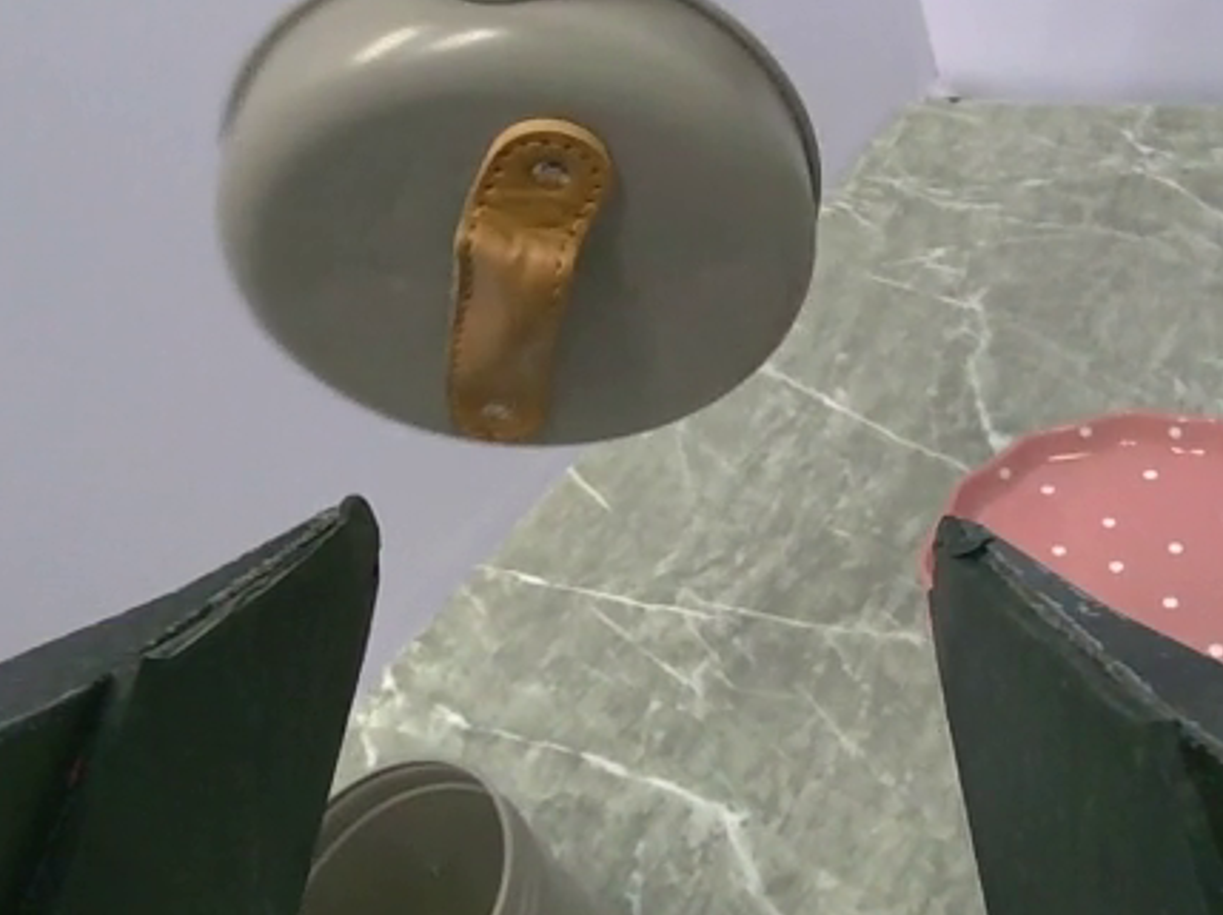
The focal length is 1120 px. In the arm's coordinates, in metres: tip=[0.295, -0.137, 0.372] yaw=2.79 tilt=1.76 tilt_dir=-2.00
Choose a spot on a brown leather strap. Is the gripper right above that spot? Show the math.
Brown leather strap: pixel (543, 181)
Spot straight below the gripper: below the picture
Gap right in the picture: about -0.005 m
Gap up in the picture: about 0.046 m
Picture right, in the arm's axes = (cos(yaw), sin(yaw)) = (cos(2.79), sin(2.79)) = (-0.939, 0.344)
Picture up, in the arm's axes = (-sin(yaw), cos(yaw)) = (-0.344, -0.939)
Move = gap right * picture right + gap up * picture up = -0.005 * (-0.939, 0.344) + 0.046 * (-0.344, -0.939) = (-0.011, -0.045) m
Target = tip + move = (0.295, -0.137) + (-0.011, -0.045) = (0.284, -0.182) m
Length of the move = sqrt((-0.011)^2 + (-0.045)^2) = 0.046 m
Lined up (within 0.02 m)? 0.046 >= 0.02, so no
